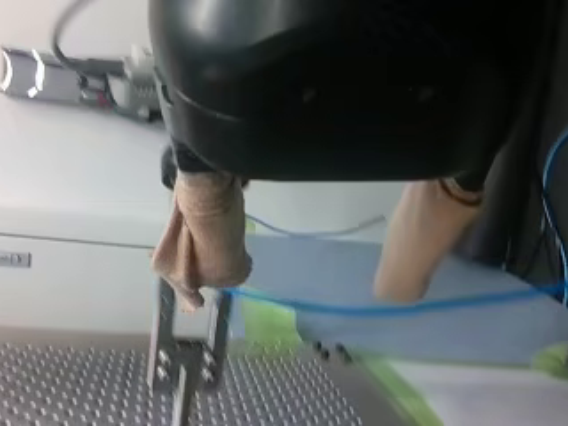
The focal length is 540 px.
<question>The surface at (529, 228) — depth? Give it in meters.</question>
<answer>1.131 m</answer>
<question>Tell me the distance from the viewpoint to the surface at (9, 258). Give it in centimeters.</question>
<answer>99.8 cm</answer>
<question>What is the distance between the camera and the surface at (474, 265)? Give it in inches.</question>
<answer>46.3 in</answer>
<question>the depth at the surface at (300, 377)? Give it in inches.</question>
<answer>21.8 in</answer>
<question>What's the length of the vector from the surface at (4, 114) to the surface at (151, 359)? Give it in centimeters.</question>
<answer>115.6 cm</answer>
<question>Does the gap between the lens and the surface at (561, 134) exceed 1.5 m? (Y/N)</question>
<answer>N</answer>
